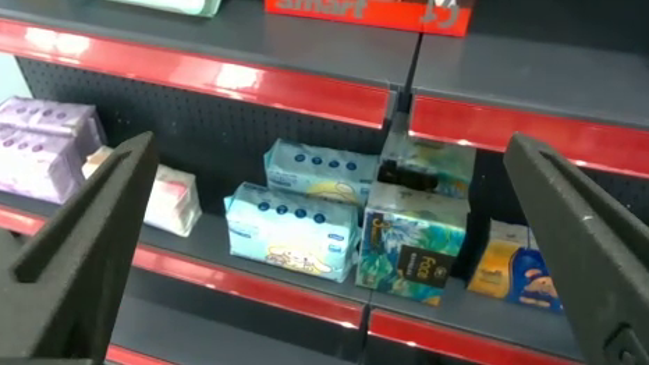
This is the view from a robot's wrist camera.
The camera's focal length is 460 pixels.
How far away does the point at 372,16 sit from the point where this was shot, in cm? around 51.7 centimeters
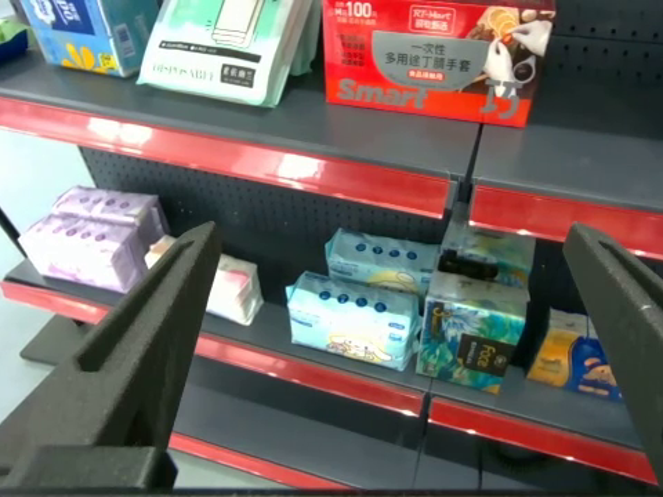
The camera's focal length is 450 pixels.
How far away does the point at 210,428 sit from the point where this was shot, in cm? around 103.3 centimeters
